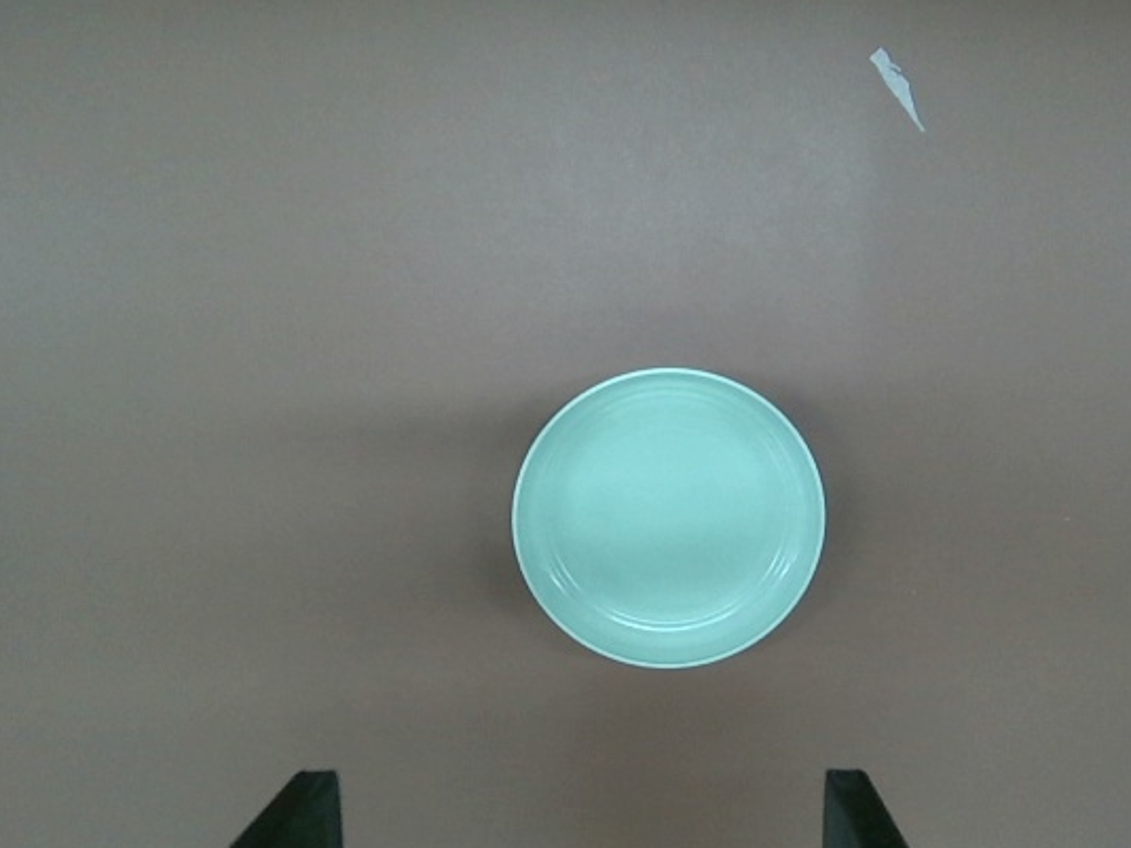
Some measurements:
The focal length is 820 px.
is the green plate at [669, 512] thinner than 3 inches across no
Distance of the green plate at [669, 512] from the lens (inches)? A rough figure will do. 21 inches
